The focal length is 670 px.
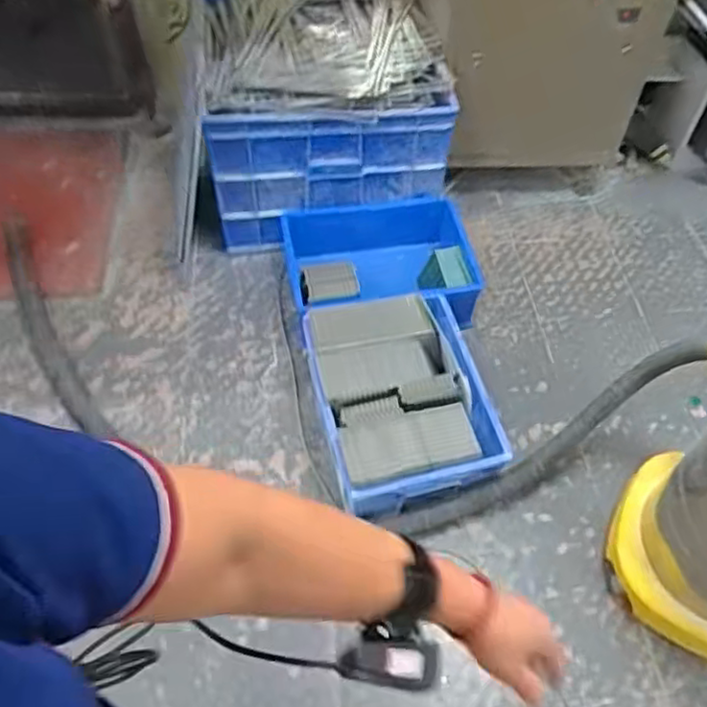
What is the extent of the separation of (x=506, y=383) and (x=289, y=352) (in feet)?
1.803

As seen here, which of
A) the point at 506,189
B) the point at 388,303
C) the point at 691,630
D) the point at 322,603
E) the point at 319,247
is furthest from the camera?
the point at 506,189

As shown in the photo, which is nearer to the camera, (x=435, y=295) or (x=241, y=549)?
(x=241, y=549)

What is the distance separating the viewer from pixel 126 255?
74.86 inches

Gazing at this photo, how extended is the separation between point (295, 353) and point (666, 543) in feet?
3.046

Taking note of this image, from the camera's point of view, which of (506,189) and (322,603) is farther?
(506,189)

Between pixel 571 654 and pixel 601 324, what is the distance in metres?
0.856

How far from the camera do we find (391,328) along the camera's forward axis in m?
1.521

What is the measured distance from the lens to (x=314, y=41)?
178.6cm

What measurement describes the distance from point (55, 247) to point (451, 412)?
118.5 cm

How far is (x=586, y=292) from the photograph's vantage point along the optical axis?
184.5cm

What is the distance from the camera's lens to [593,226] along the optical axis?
204.3 cm

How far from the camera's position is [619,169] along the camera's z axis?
215.7 centimetres

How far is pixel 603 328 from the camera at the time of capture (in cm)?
176.5

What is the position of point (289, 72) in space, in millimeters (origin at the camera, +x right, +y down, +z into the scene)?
(-152, -678, 1614)

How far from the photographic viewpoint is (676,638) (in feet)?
4.241

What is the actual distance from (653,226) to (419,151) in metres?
0.868

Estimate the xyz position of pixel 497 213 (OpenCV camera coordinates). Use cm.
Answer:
(46.9, -45.7, 213.3)

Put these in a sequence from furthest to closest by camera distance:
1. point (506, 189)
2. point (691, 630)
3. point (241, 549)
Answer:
point (506, 189)
point (691, 630)
point (241, 549)

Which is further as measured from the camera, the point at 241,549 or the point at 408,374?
the point at 408,374

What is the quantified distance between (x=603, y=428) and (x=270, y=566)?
1308mm

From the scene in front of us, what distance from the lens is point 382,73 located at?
1.612 meters

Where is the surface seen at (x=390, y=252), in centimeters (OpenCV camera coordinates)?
(10.9, -28.6, 189.3)
